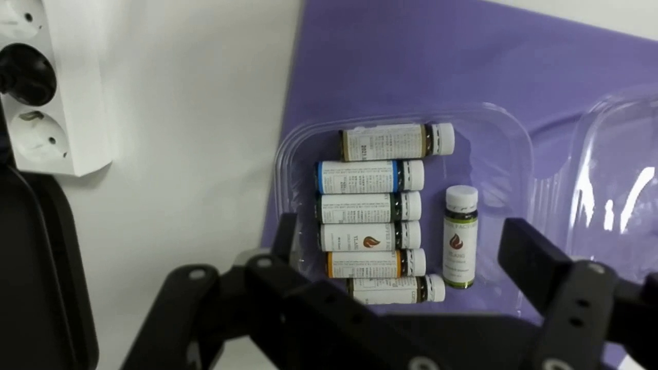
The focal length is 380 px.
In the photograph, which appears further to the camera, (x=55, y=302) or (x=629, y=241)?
(x=55, y=302)

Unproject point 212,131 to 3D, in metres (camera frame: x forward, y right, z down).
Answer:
(0.288, -0.091, -0.043)

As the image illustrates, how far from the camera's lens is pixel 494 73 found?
0.256 m

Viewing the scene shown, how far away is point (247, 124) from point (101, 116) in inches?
4.34

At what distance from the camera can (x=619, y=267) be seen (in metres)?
0.299

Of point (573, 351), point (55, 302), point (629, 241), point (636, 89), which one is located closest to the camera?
point (573, 351)

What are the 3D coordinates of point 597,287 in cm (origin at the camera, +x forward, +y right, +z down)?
(10.4, 7.4, 2.8)

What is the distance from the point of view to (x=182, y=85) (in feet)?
0.908

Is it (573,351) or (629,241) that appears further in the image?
(629,241)

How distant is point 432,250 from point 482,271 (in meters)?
0.046

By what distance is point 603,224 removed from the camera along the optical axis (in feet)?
0.944

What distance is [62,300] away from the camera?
1.122 ft

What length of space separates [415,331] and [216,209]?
25.2cm

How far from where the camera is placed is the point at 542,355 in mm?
73

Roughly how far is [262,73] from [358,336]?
8.95 inches

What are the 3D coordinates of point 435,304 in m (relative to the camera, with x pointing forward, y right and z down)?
(0.324, 0.089, 0.101)

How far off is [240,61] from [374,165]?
12.0 cm

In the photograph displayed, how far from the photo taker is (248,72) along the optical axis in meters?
0.270

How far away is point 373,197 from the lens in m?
0.273

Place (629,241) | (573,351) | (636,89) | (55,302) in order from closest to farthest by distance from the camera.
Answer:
1. (573,351)
2. (636,89)
3. (629,241)
4. (55,302)

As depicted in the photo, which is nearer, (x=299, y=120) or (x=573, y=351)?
(x=573, y=351)

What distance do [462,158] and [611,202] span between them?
116 mm

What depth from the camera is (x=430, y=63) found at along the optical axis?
0.257m
